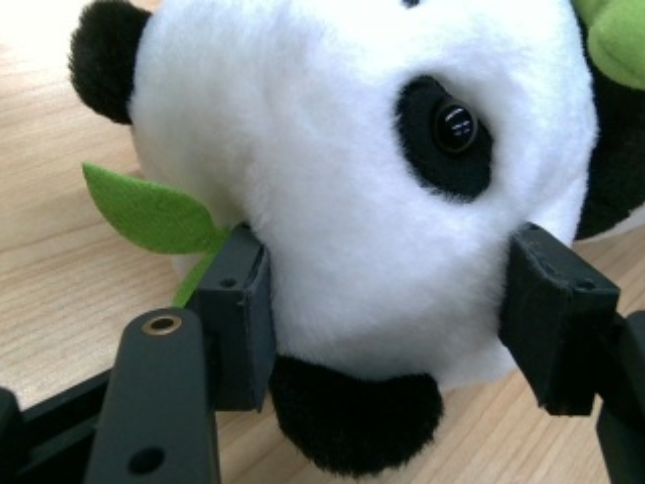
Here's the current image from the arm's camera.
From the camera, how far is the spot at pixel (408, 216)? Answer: 9 centimeters or so.
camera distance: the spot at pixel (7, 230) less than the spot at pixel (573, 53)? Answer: no
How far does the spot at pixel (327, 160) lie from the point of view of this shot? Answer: Looks like 9 centimeters.
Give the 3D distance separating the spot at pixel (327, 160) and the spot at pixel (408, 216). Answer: Just about 2 centimeters.
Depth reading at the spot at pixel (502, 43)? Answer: It's roughly 9 centimeters from the lens.
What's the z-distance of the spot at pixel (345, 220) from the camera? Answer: It's 9 centimeters away.
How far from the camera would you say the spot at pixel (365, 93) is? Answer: I'd say 9 centimeters.
